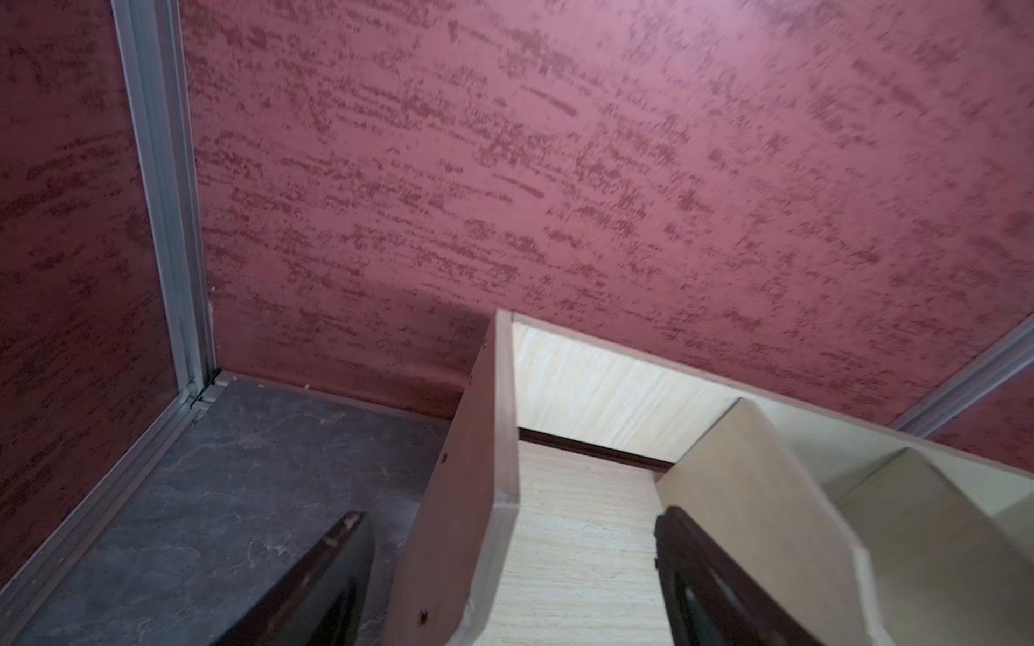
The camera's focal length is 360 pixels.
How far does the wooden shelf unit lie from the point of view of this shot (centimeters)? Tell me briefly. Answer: Along the camera's viewing axis, the wooden shelf unit is 24.5 cm out.
